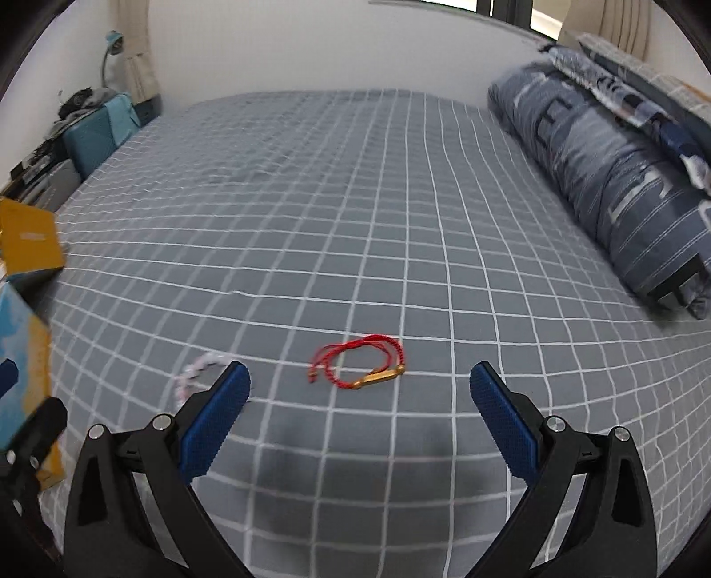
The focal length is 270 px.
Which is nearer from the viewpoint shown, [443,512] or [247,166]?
[443,512]

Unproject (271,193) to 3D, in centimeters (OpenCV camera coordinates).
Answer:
(-15.5, -16.2, 42.2)

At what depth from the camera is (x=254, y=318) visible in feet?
0.826

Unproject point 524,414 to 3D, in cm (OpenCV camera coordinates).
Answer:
(5.1, 4.0, 7.0)

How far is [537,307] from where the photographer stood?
0.906 feet

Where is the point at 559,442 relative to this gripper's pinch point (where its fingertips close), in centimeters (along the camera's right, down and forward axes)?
(5.4, 0.7, -7.6)

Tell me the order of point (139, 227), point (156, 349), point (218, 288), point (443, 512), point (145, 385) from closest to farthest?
point (443, 512) → point (145, 385) → point (156, 349) → point (218, 288) → point (139, 227)

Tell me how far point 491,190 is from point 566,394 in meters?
0.412

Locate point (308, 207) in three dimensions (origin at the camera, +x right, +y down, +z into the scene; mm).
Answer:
(-84, -123, 396)

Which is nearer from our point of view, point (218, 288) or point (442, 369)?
point (442, 369)

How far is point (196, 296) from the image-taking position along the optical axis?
10.45 inches

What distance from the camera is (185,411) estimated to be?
0.069 metres

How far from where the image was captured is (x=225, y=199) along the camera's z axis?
410 millimetres

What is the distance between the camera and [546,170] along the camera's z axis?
0.545 m

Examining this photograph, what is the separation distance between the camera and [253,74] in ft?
2.454

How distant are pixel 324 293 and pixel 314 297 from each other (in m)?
0.012

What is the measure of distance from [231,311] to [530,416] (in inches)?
10.47

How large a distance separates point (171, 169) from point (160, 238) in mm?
333

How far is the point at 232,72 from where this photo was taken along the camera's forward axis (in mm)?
731

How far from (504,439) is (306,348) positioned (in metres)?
0.187

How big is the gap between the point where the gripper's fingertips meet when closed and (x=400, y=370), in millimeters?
96

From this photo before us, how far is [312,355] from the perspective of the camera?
229 millimetres

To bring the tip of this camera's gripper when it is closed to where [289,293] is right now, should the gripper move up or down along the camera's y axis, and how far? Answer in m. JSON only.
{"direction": "up", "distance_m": 0.033}

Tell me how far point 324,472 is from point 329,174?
46.7 cm

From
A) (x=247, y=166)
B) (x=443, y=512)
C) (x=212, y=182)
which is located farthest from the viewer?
(x=247, y=166)

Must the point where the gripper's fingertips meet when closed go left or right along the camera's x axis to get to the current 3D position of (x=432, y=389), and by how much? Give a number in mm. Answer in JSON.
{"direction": "right", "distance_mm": 56}
